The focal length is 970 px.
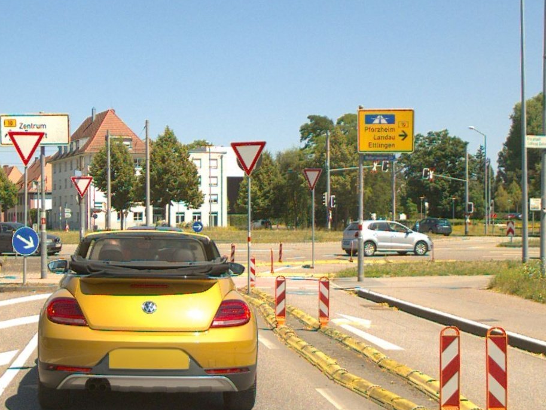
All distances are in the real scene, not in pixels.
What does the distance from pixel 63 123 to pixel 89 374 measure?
18.8 m

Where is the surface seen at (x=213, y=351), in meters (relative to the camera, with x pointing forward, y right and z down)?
(7.11, -0.44, 1.03)

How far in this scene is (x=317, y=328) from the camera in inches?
573

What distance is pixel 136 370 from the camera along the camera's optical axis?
7094 mm

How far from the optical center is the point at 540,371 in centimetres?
1082

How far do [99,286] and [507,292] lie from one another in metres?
14.0

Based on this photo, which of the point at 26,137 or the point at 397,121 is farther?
the point at 397,121

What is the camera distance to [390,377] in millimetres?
10039

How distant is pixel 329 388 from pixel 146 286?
100 inches

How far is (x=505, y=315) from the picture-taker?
1560cm

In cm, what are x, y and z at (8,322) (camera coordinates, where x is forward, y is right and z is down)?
(1432, -402, 171)

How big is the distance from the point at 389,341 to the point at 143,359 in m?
6.68

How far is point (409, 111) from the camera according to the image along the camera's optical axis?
1036 inches

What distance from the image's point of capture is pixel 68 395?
7.06 m

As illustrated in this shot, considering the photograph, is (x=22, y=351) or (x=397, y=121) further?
(x=397, y=121)

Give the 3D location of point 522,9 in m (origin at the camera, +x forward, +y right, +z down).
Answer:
(34.18, 8.42, -6.33)

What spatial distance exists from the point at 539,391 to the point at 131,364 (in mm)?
4246

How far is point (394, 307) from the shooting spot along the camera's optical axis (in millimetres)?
18911

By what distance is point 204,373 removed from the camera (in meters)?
7.11

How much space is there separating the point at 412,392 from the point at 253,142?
12900mm

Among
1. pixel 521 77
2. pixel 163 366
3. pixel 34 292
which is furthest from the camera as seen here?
pixel 521 77

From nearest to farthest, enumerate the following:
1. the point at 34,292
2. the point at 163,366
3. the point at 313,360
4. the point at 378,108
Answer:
1. the point at 163,366
2. the point at 313,360
3. the point at 34,292
4. the point at 378,108
